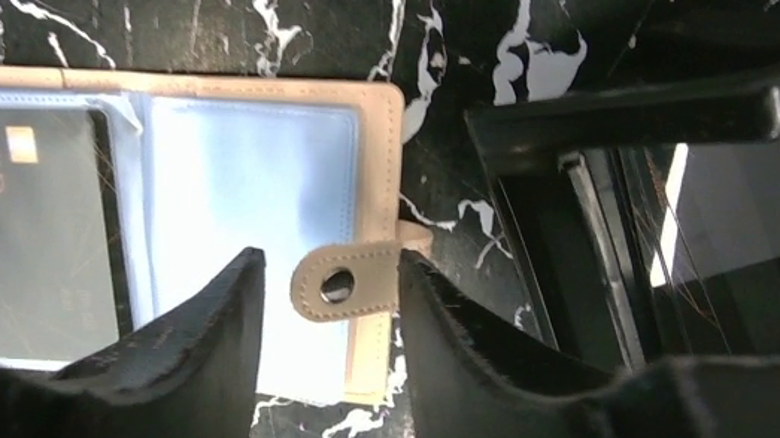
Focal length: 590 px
How far in front of the tool tip does the card holder @ (222, 164) sit along the approach axis, ignoring sideways offset, in cm? Tell me briefly.
3.9 centimetres from the fingertips.

How much does the wrist need to advance for the fingertips to be even with the black VIP credit card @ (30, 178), in cm? Tell me briefly.
The black VIP credit card is 3.4 centimetres ahead.

Find the left/right offset of the black VIP credit card relative to the tips of the gripper. Use cm. Tell me briefly.
Just about 9.1 centimetres to the left.

Lateral offset, tool tip to the card holder @ (222, 164), in cm? Tell me briefly.
Probably 3.3 centimetres to the left.

